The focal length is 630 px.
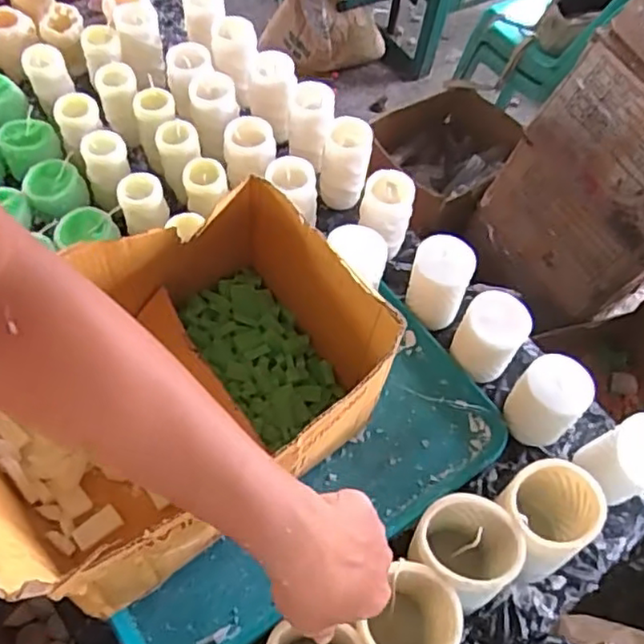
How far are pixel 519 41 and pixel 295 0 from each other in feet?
2.18

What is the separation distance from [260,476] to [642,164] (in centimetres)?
100.1

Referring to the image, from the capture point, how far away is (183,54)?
823mm

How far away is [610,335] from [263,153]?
3.292 feet

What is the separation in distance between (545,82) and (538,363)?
107.6 cm

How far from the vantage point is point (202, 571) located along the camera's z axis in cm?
60.6

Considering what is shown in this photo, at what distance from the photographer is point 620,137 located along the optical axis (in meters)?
1.11

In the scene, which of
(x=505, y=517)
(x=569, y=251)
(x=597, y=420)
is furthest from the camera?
(x=569, y=251)

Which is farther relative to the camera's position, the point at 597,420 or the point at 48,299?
the point at 597,420

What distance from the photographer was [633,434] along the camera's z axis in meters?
0.62

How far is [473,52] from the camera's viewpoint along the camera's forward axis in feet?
5.22

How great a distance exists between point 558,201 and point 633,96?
0.819 ft

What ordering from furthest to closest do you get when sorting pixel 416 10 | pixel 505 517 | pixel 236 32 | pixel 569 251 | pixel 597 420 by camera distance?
1. pixel 416 10
2. pixel 569 251
3. pixel 236 32
4. pixel 597 420
5. pixel 505 517

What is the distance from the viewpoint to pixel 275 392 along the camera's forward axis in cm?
66.1

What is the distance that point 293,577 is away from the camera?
0.38 m

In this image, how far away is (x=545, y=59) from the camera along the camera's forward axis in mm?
1491

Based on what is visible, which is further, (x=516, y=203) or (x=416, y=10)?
(x=416, y=10)

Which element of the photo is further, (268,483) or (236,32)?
(236,32)

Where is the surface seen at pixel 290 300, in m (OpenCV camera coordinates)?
(-0.035, -0.023, 0.692)

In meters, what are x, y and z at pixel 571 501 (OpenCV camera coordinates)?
(0.232, 0.166, 0.589)

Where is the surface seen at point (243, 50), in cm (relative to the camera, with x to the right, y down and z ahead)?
(-10.3, -35.4, 82.5)

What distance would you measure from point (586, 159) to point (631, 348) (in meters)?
0.46

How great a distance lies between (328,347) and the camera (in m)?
0.68
